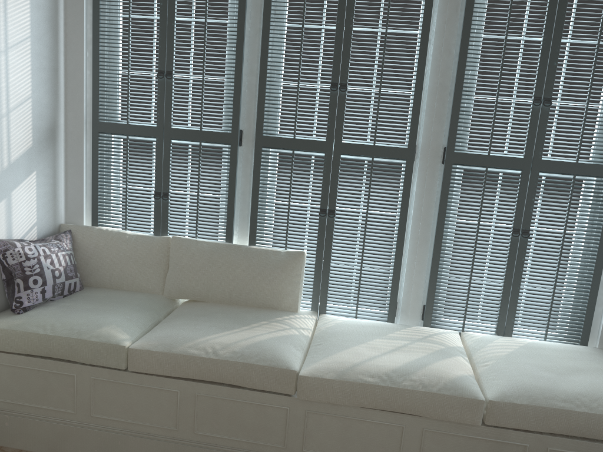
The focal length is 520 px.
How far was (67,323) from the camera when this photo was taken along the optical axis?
2470mm

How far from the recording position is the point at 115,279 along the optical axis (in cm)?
296

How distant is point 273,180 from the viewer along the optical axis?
9.49 feet

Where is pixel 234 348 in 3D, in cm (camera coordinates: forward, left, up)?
(236, 30, -55)

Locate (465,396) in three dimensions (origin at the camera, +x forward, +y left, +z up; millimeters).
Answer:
(2134, -670, -699)

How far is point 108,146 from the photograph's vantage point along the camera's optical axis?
10.1 feet

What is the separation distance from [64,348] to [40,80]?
1415mm

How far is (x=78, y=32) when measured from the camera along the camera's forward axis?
2.92 metres

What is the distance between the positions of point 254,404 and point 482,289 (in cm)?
137

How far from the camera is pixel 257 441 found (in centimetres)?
234

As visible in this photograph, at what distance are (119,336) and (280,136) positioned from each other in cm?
134

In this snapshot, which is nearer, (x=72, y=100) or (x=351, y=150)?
(x=351, y=150)

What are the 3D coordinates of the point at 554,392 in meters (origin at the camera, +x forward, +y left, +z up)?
(2.19, -1.06, -0.70)

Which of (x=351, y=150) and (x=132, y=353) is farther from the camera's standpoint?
(x=351, y=150)

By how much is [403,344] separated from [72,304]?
1694 mm

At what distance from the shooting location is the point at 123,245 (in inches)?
117

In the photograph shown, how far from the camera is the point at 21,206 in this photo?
2.72m

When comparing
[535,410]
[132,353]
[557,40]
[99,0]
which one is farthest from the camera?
[99,0]

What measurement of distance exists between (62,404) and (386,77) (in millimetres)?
2257

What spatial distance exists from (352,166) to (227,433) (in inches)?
57.8

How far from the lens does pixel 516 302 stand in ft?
9.19

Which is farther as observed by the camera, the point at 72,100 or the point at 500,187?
the point at 72,100

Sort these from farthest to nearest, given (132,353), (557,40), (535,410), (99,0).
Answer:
1. (99,0)
2. (557,40)
3. (132,353)
4. (535,410)
